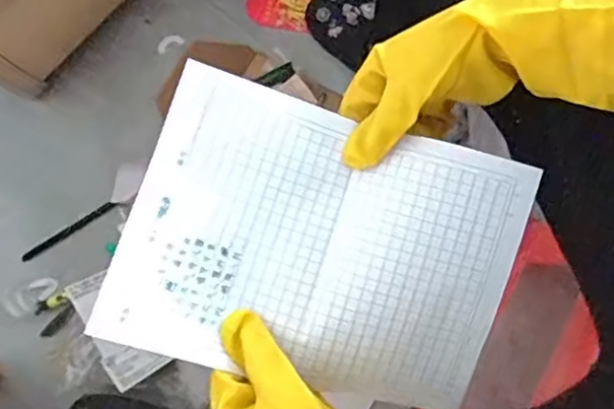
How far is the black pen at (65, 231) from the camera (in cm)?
93.7
